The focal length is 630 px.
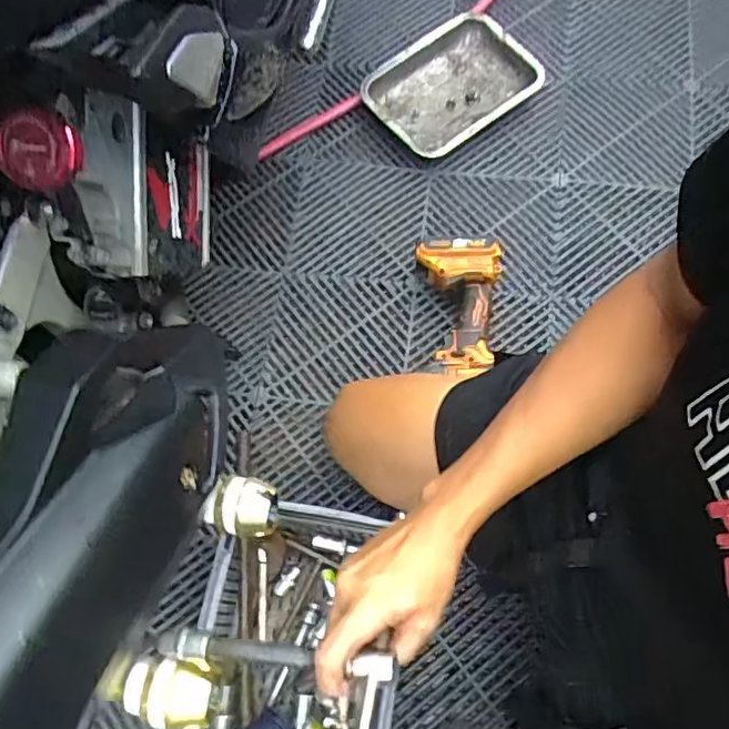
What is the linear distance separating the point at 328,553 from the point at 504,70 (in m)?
0.816

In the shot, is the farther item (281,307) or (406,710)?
(281,307)

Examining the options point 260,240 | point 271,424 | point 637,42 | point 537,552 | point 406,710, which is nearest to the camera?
point 537,552

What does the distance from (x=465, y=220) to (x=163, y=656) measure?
2.410 ft

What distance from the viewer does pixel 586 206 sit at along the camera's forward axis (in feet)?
3.135

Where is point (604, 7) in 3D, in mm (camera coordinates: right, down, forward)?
(413, -607, 1116)

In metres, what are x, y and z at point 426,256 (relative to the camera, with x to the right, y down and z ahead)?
(0.086, -0.144, 0.868)

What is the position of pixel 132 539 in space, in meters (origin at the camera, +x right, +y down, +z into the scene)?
(-0.173, 0.132, 0.467)

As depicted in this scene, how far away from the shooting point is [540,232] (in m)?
0.949

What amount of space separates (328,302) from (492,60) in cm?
49.7

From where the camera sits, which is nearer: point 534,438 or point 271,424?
point 534,438

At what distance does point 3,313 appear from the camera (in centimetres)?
48.5

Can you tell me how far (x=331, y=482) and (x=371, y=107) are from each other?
60.0cm

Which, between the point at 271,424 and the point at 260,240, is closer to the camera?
the point at 271,424

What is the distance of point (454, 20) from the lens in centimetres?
109.4

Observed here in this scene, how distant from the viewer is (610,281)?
2.980ft

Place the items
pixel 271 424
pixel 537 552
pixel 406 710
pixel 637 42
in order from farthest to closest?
pixel 637 42
pixel 271 424
pixel 406 710
pixel 537 552

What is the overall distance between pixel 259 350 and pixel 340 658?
571mm

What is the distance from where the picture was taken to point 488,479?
0.441 m

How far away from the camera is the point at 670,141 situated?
99.0cm

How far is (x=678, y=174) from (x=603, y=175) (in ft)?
0.369

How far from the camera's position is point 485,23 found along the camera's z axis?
110.6 cm

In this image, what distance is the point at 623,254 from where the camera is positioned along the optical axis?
3.016 feet
